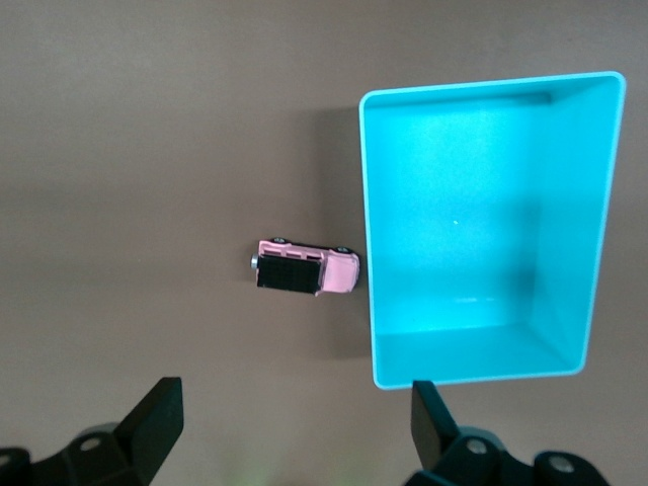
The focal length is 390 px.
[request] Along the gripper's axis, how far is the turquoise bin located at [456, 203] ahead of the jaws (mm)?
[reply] Counting only the direction the gripper points, the turquoise bin located at [456, 203] is ahead of the jaw tips by 327 mm.
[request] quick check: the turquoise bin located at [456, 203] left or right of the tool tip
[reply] The side of the gripper that the turquoise bin located at [456, 203] is on is the right.
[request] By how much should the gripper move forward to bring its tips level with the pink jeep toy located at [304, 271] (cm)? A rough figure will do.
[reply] Only counting the approach direction, the pink jeep toy located at [304, 271] is forward of the fingertip plane by 30 cm.
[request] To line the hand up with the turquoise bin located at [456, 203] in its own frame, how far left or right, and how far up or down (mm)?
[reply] To line the gripper up with the turquoise bin located at [456, 203] in its own frame, it should move 174 mm right and 74 mm up.
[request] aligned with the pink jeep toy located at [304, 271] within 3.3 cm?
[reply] yep
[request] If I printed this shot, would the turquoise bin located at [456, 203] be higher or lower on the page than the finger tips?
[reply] In the shot, the turquoise bin located at [456, 203] appears higher than the finger tips.
